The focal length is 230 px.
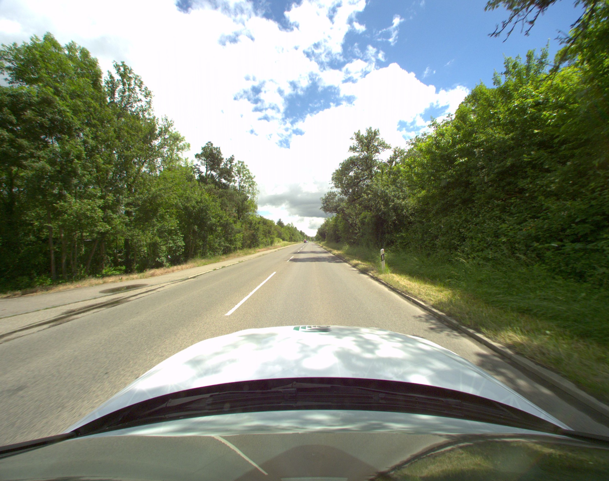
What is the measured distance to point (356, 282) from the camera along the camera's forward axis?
26.8 feet

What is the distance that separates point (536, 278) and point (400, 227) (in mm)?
10339

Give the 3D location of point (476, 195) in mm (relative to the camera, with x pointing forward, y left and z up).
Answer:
(9437, -6959, 1801)

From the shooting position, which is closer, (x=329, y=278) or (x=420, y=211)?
(x=329, y=278)

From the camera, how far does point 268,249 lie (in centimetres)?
4325

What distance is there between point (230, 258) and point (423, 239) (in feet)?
59.9

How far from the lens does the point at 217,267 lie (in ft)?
52.9

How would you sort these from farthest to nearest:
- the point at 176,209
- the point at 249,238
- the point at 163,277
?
the point at 249,238 → the point at 176,209 → the point at 163,277

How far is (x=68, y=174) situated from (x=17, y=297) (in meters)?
5.32

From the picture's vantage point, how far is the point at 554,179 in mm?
6326

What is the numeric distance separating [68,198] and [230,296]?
33.0ft

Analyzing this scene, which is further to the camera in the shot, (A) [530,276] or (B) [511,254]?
(B) [511,254]

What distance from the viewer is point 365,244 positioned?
81.1ft

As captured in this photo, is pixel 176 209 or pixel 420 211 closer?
pixel 420 211

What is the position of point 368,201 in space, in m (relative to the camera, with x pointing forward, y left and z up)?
(18.36, -4.80, 2.98)

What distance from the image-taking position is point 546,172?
7718mm

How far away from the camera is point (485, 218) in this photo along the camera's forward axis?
845 cm

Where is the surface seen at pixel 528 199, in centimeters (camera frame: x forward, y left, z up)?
(761, -735, 131)

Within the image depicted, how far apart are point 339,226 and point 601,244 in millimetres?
38218

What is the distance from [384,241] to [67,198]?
783 inches

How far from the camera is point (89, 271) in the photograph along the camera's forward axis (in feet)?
47.0

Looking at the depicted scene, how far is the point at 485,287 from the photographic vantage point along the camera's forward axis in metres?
5.82

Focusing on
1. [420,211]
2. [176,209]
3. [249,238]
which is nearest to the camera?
[420,211]
